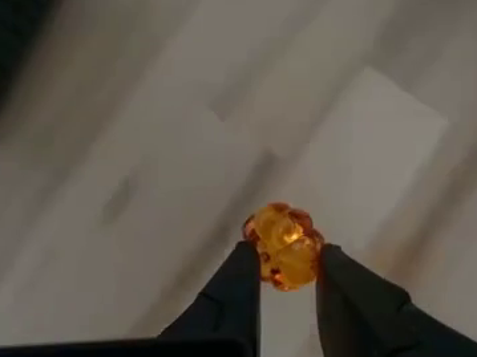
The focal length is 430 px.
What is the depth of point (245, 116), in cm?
16.6
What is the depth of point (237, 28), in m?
0.167
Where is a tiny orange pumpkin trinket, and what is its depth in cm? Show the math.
Pixel: (283, 235)
Endpoints: (266, 206), (305, 284)
Span in pixels = sqrt((305 - 266)**2 + (284 - 206)**2) = 87 px
Physical span ~ 2.2 cm
Distance = focal length * physical span / span in pixels = 430 * 2.2 / 87 = 10.9 cm
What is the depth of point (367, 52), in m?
0.167
